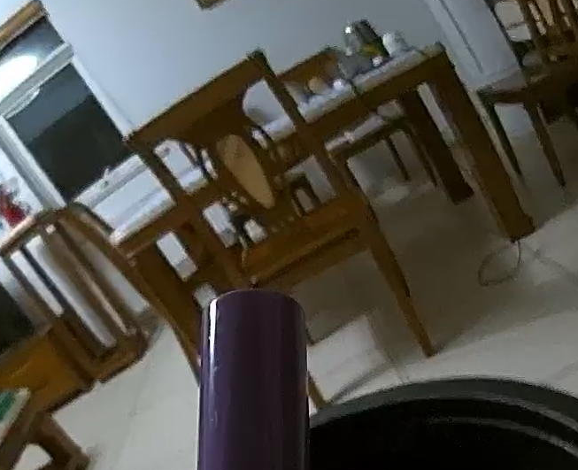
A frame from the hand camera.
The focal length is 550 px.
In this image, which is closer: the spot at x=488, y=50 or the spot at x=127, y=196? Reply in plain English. Closer: the spot at x=488, y=50
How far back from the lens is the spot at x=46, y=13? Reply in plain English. 3.35 m or so.
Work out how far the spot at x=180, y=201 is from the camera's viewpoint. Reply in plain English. Roughly 1.56 m from the viewpoint.
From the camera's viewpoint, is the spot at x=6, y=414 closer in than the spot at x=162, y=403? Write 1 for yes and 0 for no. 1
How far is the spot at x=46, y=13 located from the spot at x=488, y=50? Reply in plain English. Somewhere around 2.85 m.
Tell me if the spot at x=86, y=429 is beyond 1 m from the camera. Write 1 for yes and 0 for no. 1
